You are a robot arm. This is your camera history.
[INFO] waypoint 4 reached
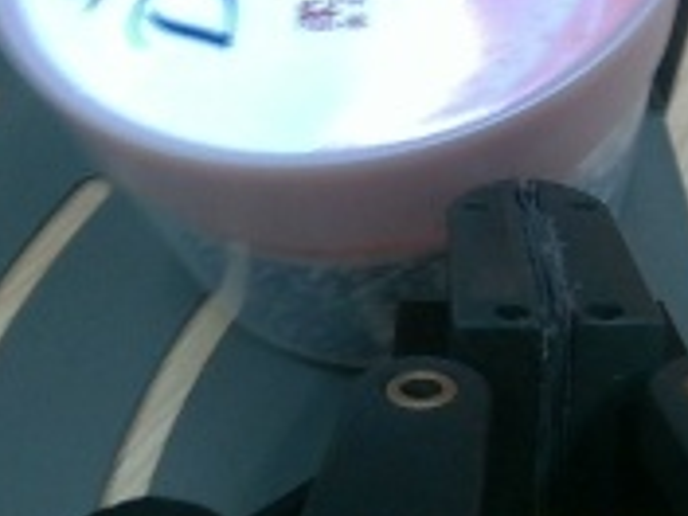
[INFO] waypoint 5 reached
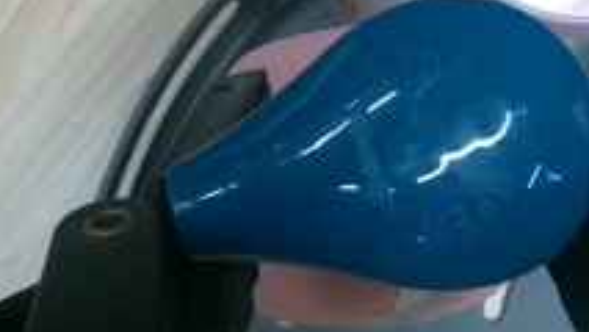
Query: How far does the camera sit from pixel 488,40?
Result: Approximately 74 millimetres.
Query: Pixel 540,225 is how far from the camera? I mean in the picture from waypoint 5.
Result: Somewhere near 73 millimetres.
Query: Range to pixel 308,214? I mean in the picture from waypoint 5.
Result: I'd say 74 millimetres.
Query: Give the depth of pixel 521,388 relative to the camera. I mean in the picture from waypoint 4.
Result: Looks like 76 millimetres.
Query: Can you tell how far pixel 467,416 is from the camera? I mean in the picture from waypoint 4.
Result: Close to 68 millimetres.
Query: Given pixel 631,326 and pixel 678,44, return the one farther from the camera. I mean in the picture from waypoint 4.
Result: That would be pixel 678,44.
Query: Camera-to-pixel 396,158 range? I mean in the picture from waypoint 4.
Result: About 88 millimetres.
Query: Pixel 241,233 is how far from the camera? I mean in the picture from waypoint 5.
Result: Close to 76 millimetres.
